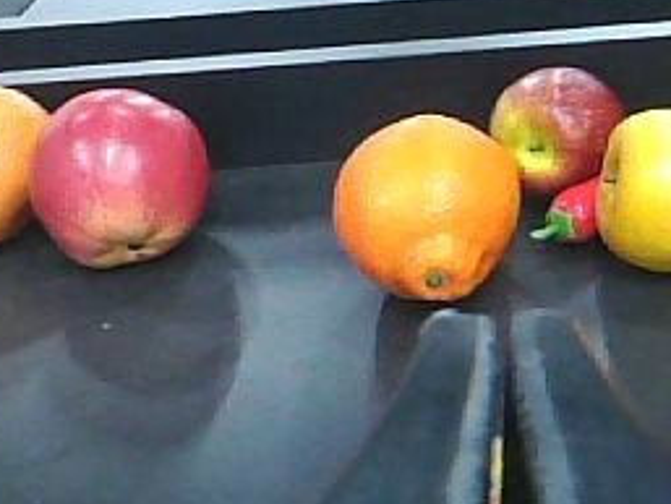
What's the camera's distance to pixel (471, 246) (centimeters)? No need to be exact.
The camera is 64 cm from pixel (471, 246).
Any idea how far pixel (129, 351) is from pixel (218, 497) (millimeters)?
Around 134 mm.
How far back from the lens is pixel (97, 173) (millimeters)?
The depth is 711 mm.
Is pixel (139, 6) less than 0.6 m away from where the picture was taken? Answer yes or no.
No.
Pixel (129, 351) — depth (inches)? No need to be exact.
It's about 27 in away.
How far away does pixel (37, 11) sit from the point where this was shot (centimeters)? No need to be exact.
Estimated at 120 cm.
